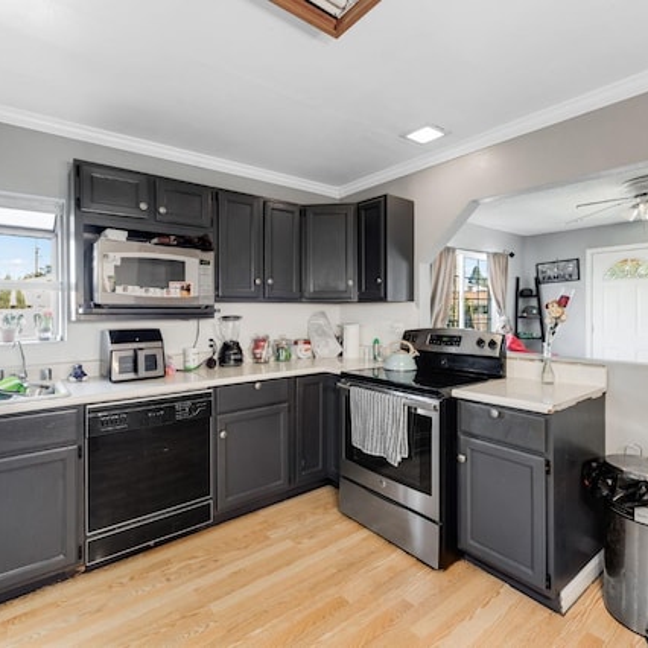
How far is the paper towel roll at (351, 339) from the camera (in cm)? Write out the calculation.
Endpoints: (352, 323), (352, 359)
Physical size ≈ 32.1 cm
Size in pixels = 359 − 323 = 36 px
Focal length ≈ 410 px
Depth = focal length × physical size / size in pixels = 410 × 32.1 / 36 = 365.6 cm
